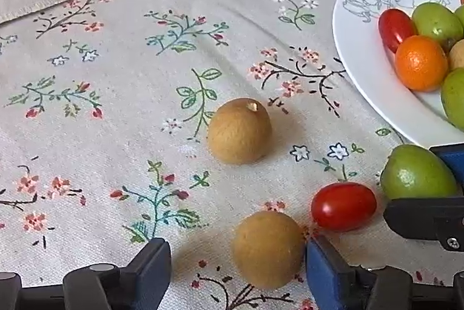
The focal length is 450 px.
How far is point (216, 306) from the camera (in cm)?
16.1
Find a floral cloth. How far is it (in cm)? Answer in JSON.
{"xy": [24, 117], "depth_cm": 20.9}
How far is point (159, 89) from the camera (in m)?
0.227
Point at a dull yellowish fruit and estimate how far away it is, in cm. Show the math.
Pixel: (240, 127)
Edges: (239, 98), (239, 164)
Apparent span = 164 - 98 = 66 px
True span ≈ 2.8 cm
Distance from the camera = focal length × true span / apparent span = 450 × 2.8 / 66 = 19.1 cm
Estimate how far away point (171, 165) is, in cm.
20.0
